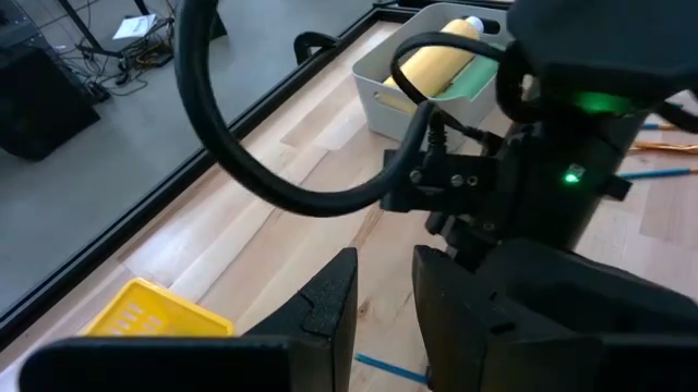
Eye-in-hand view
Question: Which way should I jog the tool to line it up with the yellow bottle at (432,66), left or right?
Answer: I'm going with right.

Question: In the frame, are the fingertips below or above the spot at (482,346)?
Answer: In the frame, the fingertips are above the spot at (482,346).

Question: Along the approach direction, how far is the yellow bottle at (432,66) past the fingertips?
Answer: Roughly 319 millimeters ahead of the tips.

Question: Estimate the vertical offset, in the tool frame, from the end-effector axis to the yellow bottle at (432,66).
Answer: Shift 60 millimeters up to line up.

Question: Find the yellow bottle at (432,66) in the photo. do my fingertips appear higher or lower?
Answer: In the photo, the fingertips appear lower than the yellow bottle at (432,66).

